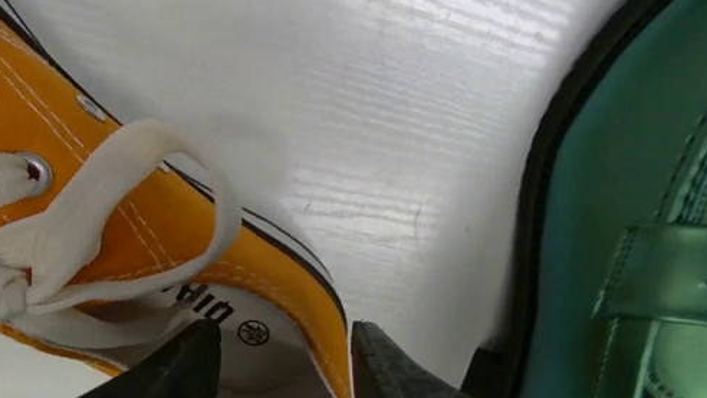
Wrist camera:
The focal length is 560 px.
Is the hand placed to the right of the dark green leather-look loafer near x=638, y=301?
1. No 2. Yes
1.
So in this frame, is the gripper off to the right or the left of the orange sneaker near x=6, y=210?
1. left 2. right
2.
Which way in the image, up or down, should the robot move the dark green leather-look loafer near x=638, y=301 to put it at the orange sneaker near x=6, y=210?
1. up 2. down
1.
